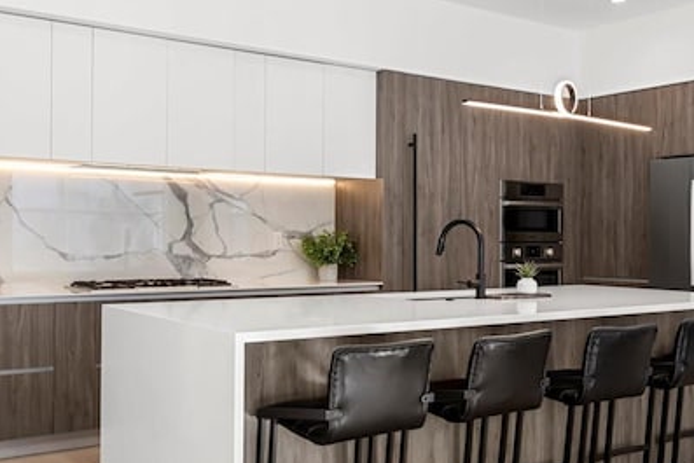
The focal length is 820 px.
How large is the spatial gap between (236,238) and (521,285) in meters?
2.32

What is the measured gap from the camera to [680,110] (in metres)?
6.17

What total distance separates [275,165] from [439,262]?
1.46 m

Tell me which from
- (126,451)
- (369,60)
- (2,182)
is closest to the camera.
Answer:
(126,451)

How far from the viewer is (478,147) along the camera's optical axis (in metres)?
6.28

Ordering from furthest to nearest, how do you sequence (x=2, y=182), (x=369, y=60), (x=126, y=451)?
(x=369, y=60) → (x=2, y=182) → (x=126, y=451)

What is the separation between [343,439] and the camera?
100 inches

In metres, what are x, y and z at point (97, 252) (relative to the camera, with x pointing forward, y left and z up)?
(5.17, 1.56, -0.13)

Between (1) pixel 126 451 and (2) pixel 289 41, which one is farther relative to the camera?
(2) pixel 289 41

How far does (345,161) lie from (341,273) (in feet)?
2.87

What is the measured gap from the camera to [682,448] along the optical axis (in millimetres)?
4280

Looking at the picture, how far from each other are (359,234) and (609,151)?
7.58ft

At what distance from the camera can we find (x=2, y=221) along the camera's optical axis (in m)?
4.86

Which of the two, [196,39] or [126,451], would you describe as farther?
[196,39]

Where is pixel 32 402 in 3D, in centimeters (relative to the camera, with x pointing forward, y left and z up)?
(434, 165, -90)

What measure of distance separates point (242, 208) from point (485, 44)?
7.56ft

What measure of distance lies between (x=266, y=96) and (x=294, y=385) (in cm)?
281

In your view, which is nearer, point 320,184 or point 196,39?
point 196,39

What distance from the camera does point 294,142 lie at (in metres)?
5.46

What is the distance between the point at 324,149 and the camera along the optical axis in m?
5.58

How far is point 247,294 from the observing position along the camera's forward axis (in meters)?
5.12

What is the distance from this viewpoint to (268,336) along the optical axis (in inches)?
97.9

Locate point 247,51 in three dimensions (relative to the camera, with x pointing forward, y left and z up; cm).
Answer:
(526, 63, 114)
